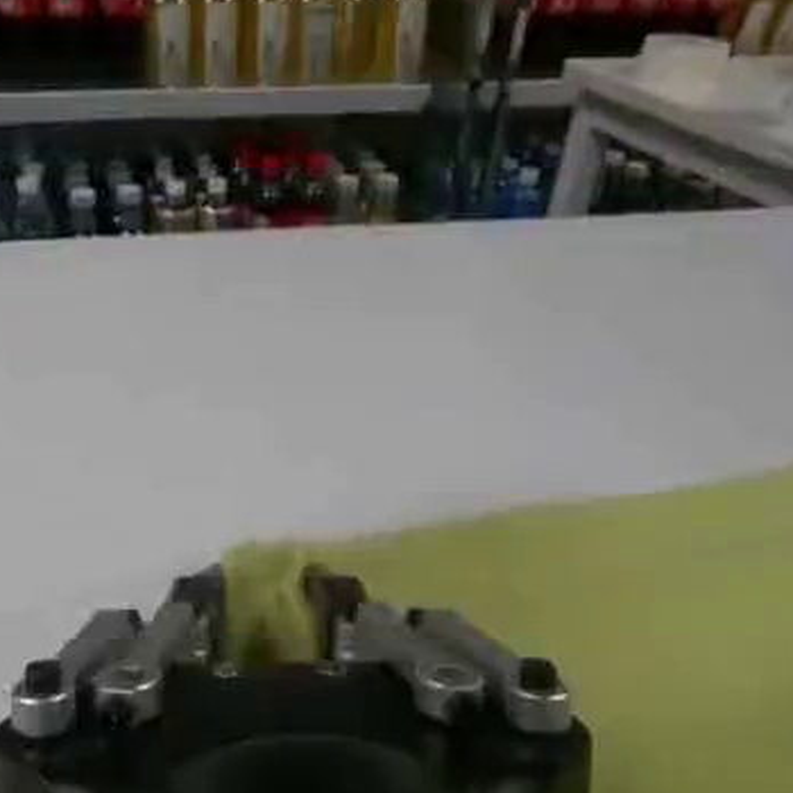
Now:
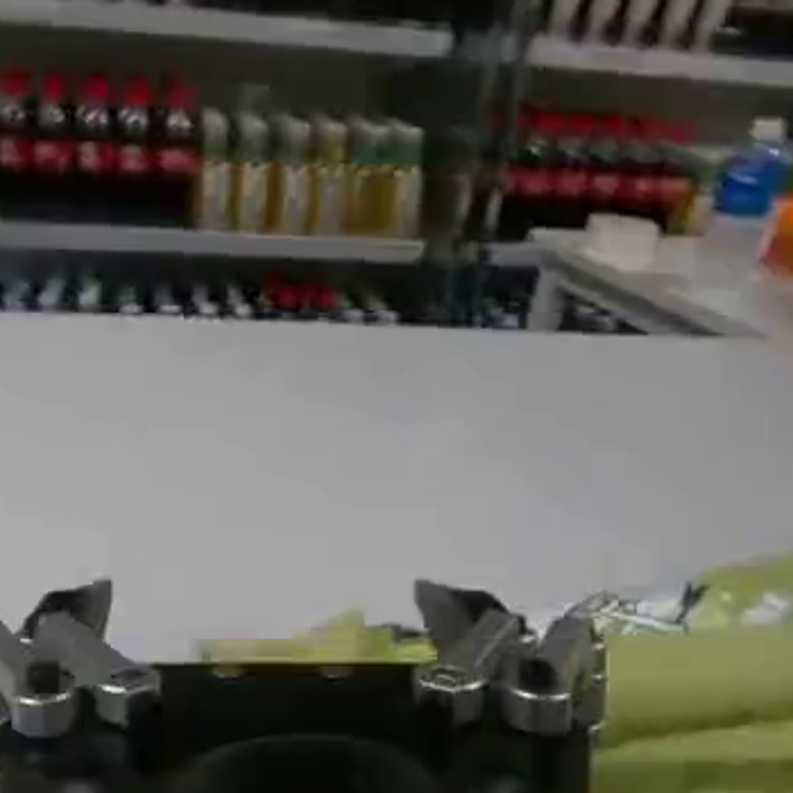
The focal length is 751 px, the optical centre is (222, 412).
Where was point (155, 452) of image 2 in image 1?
[149, 520]
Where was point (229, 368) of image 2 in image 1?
[240, 320]
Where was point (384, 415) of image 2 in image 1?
[492, 393]
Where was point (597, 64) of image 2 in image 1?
out of view
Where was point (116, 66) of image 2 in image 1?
out of view
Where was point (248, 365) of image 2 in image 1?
[267, 313]
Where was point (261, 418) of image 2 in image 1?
[309, 420]
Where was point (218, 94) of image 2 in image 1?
out of view
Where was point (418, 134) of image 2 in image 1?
out of view
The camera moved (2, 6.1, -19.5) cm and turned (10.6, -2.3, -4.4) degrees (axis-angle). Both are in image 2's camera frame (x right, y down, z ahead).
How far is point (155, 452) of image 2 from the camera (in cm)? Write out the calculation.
Match in image 1: (149, 520)
Lens distortion: small
Corrected for the turn = (149, 520) rotated by (-10.6, 2.3, 4.4) degrees = (163, 662)
Shift in y = 662 - 452 = 210 px
Pixels from centre = 662 - 412 = 250 px
Depth = (focal length × move down - pixels from centre × move ahead) / shift = (751 × 6.1 - 250 × (-19.5)) / 210 = (4581.1 - (-4875)) / 210 = 9456.1 / 210 = 45.0 cm
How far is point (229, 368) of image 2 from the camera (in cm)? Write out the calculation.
Match in image 1: (240, 320)
Lens distortion: small
Corrected for the turn = (240, 320) rotated by (-10.6, 2.3, 4.4) degrees = (272, 462)
Shift in y = 462 - 368 = 94 px
Pixels from centre = 462 - 412 = 50 px
Depth = (focal length × move down - pixels from centre × move ahead) / shift = (751 × 6.1 - 50 × (-19.5)) / 94 = (4581.1 - (-975)) / 94 = 5556.1 / 94 = 59.1 cm
